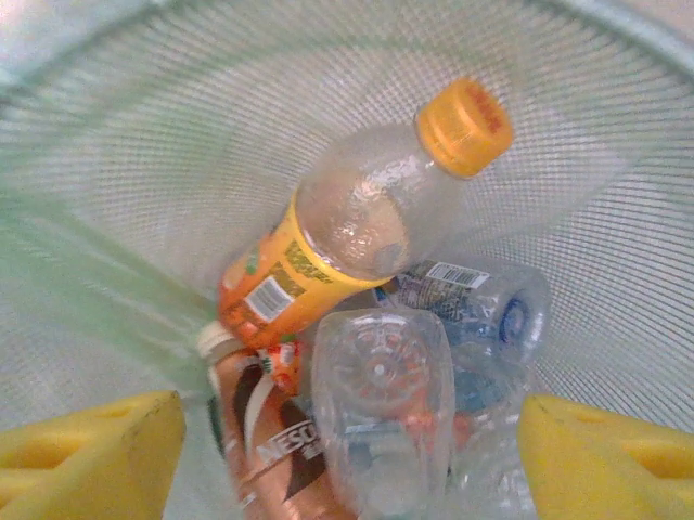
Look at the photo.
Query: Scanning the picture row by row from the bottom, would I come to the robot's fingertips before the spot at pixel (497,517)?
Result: no
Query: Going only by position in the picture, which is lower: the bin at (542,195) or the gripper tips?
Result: the gripper tips
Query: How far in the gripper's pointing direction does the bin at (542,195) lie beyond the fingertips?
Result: roughly 0.090m
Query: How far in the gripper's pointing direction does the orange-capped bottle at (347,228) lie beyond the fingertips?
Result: roughly 0.088m
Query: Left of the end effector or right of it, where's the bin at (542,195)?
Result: right
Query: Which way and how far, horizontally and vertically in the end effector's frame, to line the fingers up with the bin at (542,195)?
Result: right: 0.074m / up: 0.021m
